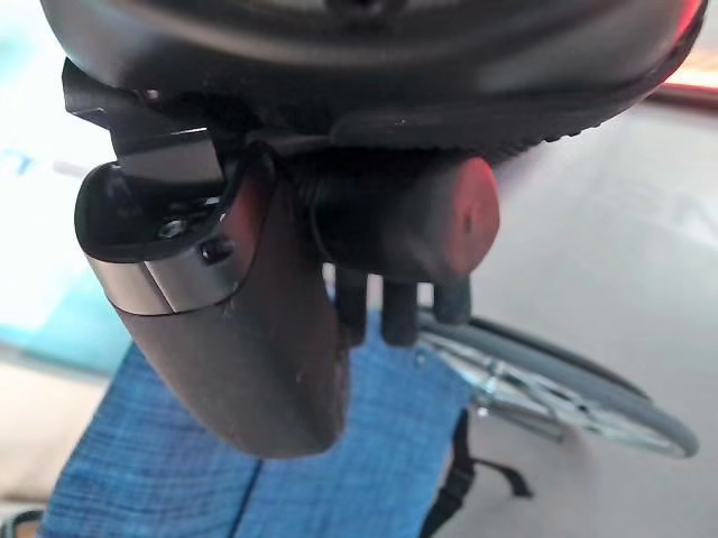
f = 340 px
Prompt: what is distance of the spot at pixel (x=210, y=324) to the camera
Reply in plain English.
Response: Roughly 6.3 centimeters from the viewpoint.

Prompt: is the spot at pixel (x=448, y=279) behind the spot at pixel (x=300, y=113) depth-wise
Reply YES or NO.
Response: YES

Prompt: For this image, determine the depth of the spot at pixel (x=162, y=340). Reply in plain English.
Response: Around 6.5 centimeters.

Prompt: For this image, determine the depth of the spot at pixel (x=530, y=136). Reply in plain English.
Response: I'd estimate 5.8 centimeters.

